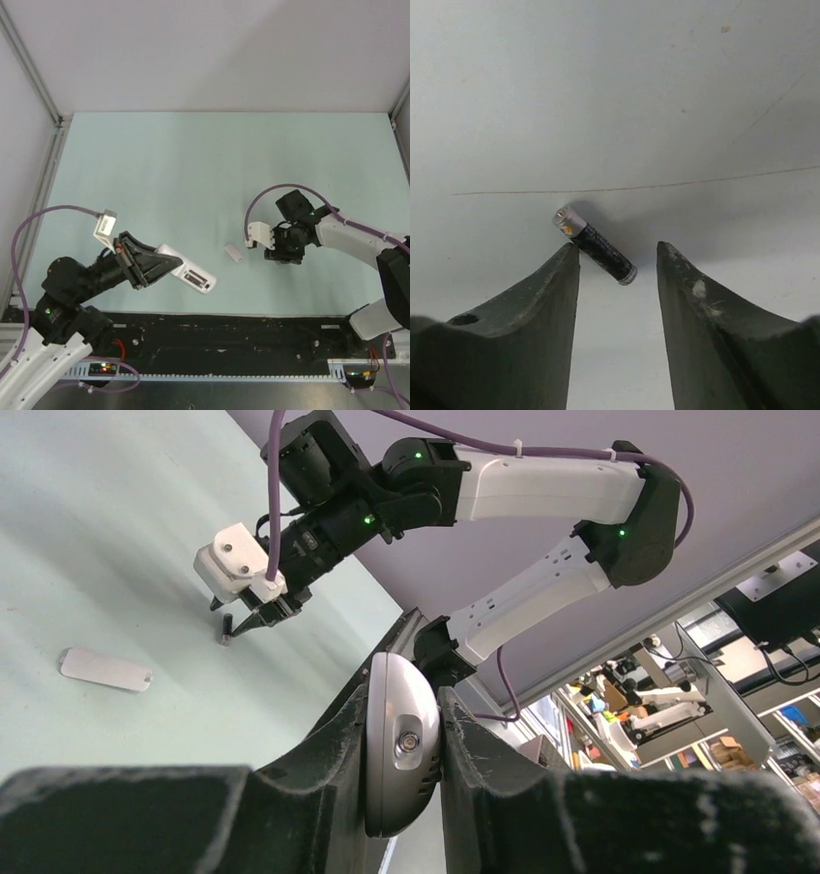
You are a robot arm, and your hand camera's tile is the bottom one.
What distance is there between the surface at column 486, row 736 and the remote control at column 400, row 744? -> Around 21 mm.
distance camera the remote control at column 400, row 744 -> It's roughly 102 mm from the lens.
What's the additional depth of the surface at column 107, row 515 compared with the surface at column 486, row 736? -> The surface at column 107, row 515 is 337 mm farther back.
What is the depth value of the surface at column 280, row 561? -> It's 383 mm away.
